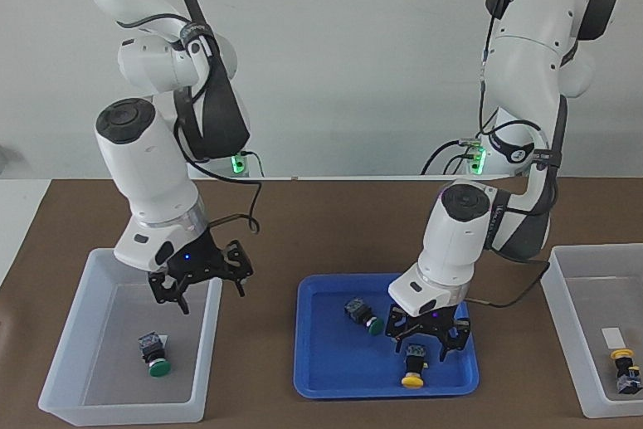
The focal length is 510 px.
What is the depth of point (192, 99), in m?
0.655
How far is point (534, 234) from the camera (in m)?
0.757
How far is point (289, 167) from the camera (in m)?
2.040
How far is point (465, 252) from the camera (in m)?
0.722
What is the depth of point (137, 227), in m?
0.663
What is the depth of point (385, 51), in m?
1.651
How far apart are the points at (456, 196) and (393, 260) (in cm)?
40.7
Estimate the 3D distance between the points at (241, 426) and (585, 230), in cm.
84.8
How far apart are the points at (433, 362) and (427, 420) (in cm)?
11.0
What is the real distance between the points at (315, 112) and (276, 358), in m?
1.157
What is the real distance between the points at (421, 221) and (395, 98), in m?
0.813
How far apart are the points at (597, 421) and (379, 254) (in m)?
0.530
